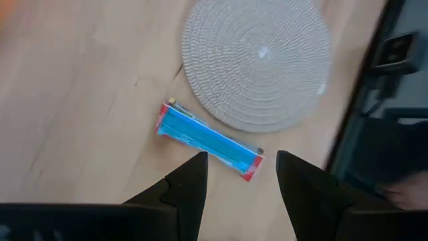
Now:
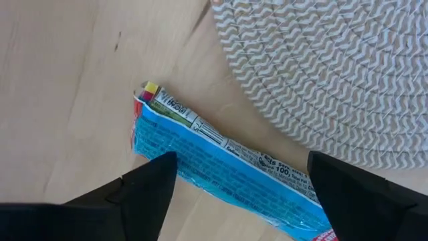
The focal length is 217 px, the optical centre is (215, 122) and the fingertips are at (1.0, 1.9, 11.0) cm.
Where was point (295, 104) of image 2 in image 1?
[220, 105]
